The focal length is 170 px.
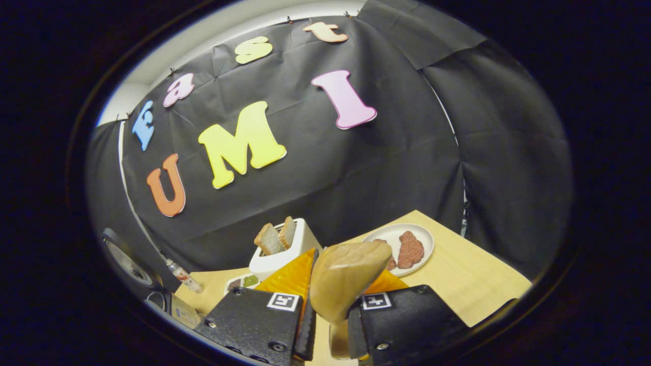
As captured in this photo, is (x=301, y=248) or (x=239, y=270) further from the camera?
(x=239, y=270)

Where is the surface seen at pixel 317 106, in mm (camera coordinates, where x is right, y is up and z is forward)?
(-44, 351, 562)

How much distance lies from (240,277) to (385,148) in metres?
0.775

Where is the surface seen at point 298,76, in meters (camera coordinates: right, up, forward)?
(-0.127, 0.535, 0.544)

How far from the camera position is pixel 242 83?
53.1 cm

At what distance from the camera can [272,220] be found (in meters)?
0.605

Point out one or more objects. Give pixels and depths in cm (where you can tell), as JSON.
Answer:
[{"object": "small dish", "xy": [243, 281], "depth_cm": 41.5}, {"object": "little bottle", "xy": [183, 277]}, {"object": "toaster", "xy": [282, 249]}, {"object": "wooden spoon", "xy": [351, 269], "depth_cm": 5.8}]

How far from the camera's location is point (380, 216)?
637 millimetres

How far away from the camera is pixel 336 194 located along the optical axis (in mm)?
612

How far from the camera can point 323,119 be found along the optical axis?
569mm

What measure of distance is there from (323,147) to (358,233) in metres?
0.411

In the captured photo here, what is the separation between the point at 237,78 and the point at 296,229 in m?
0.798

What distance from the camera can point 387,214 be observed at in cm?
63.8

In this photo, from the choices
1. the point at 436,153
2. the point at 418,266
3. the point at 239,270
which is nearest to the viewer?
the point at 418,266

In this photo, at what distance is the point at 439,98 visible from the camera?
0.531 m

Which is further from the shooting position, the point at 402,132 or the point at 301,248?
the point at 402,132

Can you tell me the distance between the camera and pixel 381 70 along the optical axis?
521mm

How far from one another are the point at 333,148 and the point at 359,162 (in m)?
0.114
